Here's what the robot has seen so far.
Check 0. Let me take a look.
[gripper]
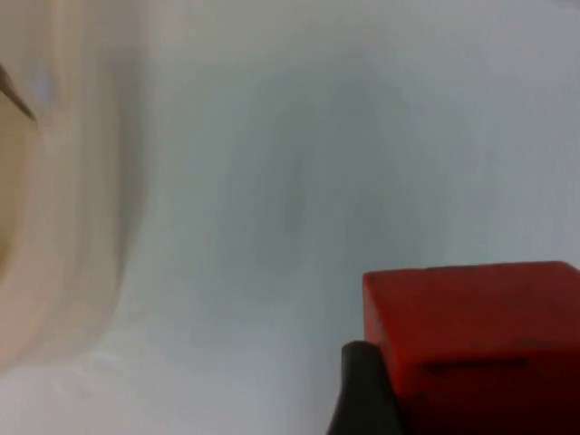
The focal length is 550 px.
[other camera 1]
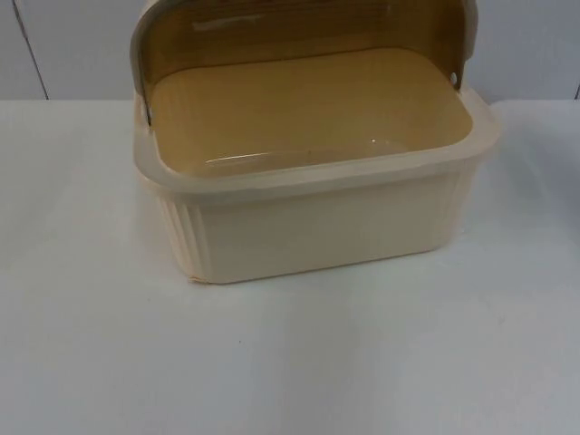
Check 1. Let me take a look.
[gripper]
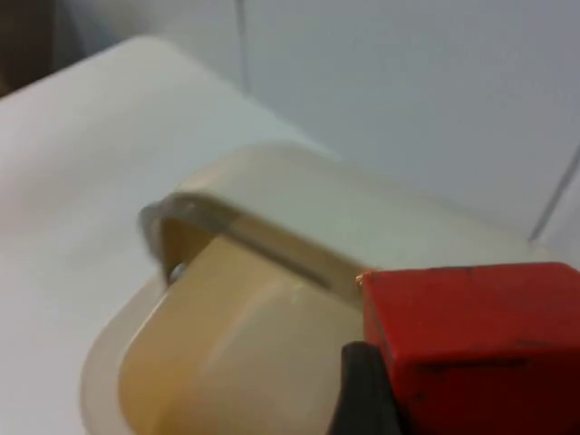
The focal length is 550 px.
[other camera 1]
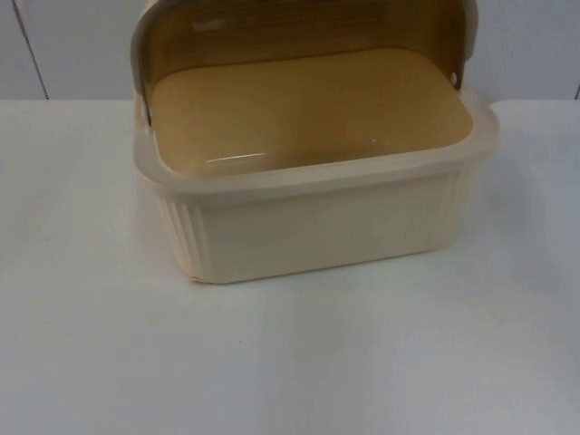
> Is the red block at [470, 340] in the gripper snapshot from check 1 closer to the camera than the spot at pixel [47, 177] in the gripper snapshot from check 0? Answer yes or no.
yes
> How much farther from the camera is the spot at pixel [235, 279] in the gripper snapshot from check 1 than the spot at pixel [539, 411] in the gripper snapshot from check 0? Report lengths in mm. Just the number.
398
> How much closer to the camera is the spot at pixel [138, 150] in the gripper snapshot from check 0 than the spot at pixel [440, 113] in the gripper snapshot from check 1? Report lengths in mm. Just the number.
116
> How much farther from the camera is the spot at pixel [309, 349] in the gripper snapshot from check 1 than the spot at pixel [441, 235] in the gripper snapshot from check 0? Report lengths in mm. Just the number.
116
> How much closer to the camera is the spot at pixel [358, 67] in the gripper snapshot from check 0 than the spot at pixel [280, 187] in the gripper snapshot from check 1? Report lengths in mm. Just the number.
179
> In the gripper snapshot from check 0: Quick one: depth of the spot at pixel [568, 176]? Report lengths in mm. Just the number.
416
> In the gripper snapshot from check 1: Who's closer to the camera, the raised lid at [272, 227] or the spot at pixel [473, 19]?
raised lid at [272, 227]
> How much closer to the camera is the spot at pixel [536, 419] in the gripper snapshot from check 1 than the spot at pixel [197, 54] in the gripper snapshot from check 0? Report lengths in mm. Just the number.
334
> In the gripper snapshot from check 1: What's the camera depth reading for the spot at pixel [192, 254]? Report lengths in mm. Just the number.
392
